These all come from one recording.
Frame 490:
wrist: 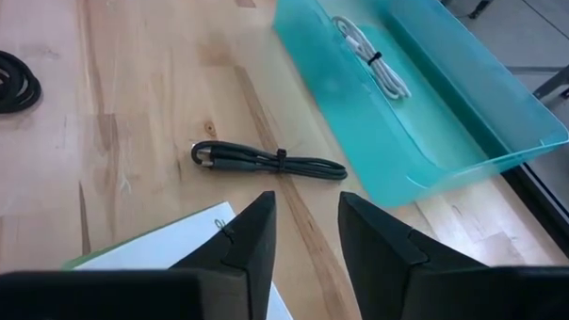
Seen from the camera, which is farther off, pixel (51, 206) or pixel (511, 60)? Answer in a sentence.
Ranking pixel (51, 206) and pixel (511, 60) by depth, the farther comes out as pixel (511, 60).

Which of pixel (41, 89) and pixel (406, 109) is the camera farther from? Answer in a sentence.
From the camera's viewpoint, the farther of pixel (41, 89) and pixel (406, 109) is pixel (406, 109).

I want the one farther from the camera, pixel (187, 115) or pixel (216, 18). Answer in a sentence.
Between pixel (187, 115) and pixel (216, 18), the greater distance from the camera belongs to pixel (216, 18).

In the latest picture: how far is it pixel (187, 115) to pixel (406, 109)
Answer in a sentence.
The distance from pixel (187, 115) to pixel (406, 109) is 0.219 meters.

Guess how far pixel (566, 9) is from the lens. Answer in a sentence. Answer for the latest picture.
The distance between the lens and pixel (566, 9) is 3.986 meters.

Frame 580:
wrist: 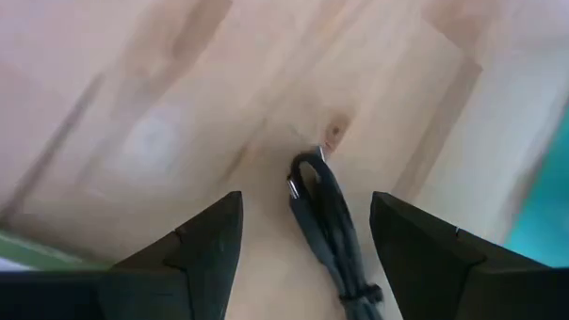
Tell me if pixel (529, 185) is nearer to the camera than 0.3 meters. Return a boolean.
True

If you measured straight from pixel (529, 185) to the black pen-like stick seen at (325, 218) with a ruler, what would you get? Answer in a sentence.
As the crow flies, pixel (529, 185) to the black pen-like stick seen at (325, 218) is 0.111 meters.

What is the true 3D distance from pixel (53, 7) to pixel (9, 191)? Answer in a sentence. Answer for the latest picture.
Pixel (9, 191) lies at a distance from pixel (53, 7) of about 0.063 meters.

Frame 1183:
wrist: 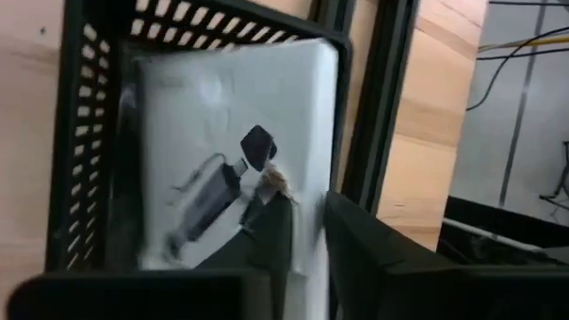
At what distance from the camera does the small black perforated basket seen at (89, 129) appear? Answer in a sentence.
In this image, the depth of the small black perforated basket seen at (89, 129) is roughly 0.123 meters.

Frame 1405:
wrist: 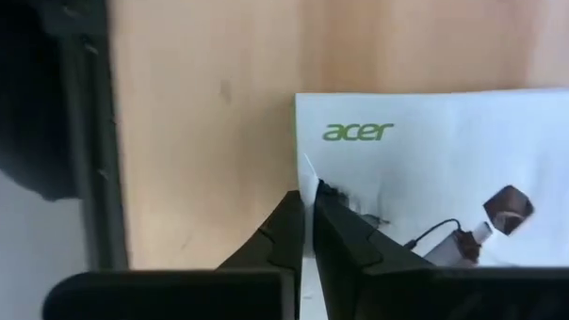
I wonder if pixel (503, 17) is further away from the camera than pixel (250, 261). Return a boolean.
True

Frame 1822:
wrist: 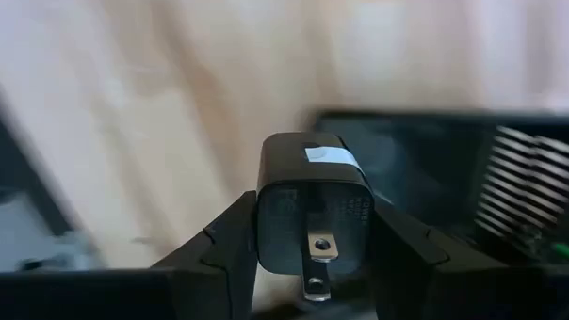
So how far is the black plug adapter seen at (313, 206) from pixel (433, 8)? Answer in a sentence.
The straight-line distance between the black plug adapter seen at (313, 206) and pixel (433, 8) is 0.155 meters.

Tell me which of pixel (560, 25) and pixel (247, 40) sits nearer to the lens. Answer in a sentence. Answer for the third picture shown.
Of pixel (560, 25) and pixel (247, 40), the camera is closer to pixel (247, 40).

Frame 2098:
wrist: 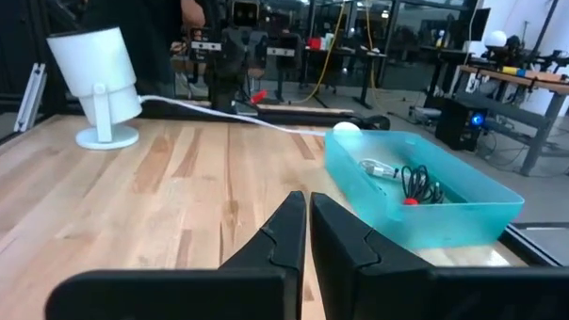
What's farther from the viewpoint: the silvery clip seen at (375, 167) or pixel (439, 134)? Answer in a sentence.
Comparing how far the silvery clip seen at (375, 167) and pixel (439, 134) are from the camera, the farther is pixel (439, 134).

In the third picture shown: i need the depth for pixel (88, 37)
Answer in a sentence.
Looking through the camera, pixel (88, 37) is about 0.109 meters away.

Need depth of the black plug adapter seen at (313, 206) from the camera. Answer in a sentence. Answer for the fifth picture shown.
Measured from the camera, the black plug adapter seen at (313, 206) is 0.088 meters away.

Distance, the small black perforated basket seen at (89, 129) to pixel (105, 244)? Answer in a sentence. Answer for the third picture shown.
The Euclidean distance from the small black perforated basket seen at (89, 129) to pixel (105, 244) measures 0.064 meters.

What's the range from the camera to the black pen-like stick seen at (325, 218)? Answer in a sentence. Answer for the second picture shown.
The depth at the black pen-like stick seen at (325, 218) is 0.118 meters.

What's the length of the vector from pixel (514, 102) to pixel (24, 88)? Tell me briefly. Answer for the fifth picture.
Straight-line distance, pixel (514, 102) to pixel (24, 88): 0.302 meters.

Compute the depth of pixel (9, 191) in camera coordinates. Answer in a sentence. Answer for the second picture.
The range from the camera to pixel (9, 191) is 0.099 meters.

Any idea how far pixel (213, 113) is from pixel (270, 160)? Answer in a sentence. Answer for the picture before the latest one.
Pixel (270, 160) lies at a distance from pixel (213, 113) of about 0.100 meters.

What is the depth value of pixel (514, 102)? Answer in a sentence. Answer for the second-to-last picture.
Seen from the camera, pixel (514, 102) lies at a depth of 0.198 meters.

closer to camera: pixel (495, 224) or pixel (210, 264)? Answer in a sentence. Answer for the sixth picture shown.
Comparing how far pixel (495, 224) and pixel (210, 264) are from the camera, the nearer is pixel (210, 264).

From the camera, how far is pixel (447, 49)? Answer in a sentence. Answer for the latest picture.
Seen from the camera, pixel (447, 49) lies at a depth of 3.820 meters.

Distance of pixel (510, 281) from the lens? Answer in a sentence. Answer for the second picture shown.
Pixel (510, 281) appears at a camera distance of 0.052 meters.

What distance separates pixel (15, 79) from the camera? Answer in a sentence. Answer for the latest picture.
Along the camera's viewing axis, pixel (15, 79) is 0.692 meters out.

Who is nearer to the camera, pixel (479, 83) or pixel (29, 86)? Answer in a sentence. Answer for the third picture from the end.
Of pixel (479, 83) and pixel (29, 86), the camera is closer to pixel (479, 83).

